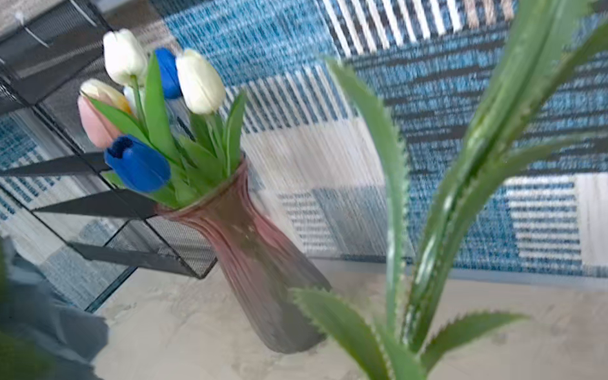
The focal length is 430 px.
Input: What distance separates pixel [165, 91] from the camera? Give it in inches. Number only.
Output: 17.1
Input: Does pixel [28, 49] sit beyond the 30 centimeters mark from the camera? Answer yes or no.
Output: Yes
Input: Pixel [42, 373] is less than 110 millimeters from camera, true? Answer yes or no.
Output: No
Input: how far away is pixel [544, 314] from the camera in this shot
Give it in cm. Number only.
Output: 38.7
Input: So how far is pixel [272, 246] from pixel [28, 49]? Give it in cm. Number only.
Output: 43.7
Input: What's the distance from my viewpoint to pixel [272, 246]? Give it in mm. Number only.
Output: 483
